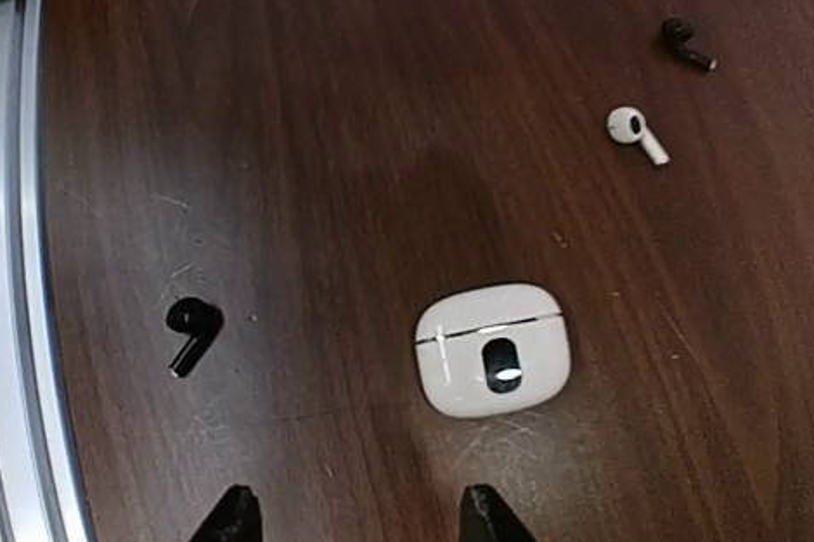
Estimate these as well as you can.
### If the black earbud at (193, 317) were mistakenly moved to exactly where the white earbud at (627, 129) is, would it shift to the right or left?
right

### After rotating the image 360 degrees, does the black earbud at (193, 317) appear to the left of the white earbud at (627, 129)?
yes

